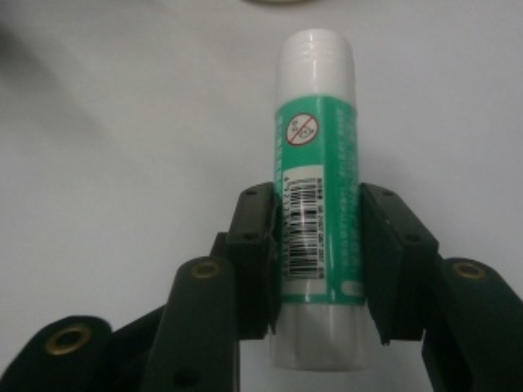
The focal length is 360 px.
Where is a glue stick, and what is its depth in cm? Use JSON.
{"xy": [317, 338], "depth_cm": 7.2}
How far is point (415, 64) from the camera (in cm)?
19.9
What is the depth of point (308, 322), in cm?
7.3
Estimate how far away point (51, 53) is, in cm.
20.9
